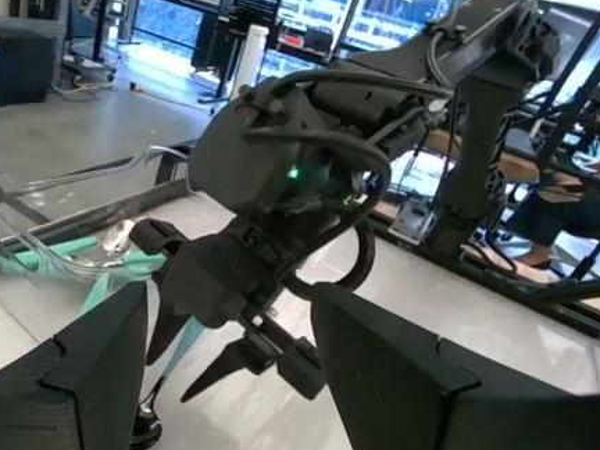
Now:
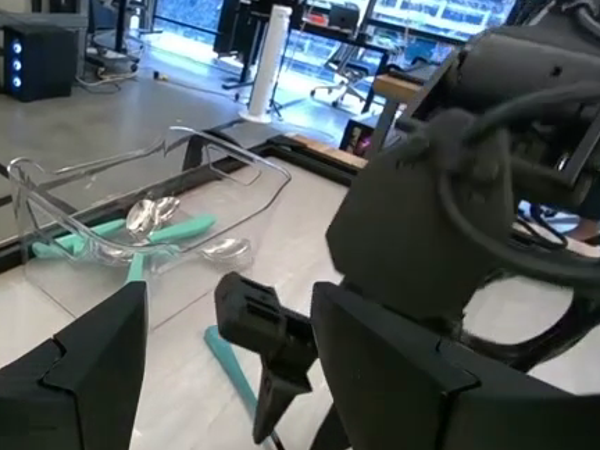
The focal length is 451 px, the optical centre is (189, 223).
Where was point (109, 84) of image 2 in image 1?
[84, 92]
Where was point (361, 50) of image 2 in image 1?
hidden
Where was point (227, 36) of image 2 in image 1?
[204, 52]
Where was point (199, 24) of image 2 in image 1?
[177, 38]
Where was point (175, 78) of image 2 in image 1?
[152, 90]
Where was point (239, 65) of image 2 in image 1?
[216, 81]
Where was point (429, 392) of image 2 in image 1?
on the gripper
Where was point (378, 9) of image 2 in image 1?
[351, 33]
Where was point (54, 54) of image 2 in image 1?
[30, 60]
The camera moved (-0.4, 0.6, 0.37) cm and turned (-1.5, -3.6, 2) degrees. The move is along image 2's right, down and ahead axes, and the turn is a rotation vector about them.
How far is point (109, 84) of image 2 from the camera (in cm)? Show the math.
Match in image 1: (84, 92)
Lens distortion: small
Corrected for the turn = (84, 92) rotated by (1.5, 3.6, -2) degrees = (108, 84)
Shift in x = 108 - 109 = -1 px, too small to triangulate
Depth ≈ 402.3 cm
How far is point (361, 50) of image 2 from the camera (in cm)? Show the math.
Match in image 1: hidden, so can't triangulate
Depth ≈ 400.7 cm
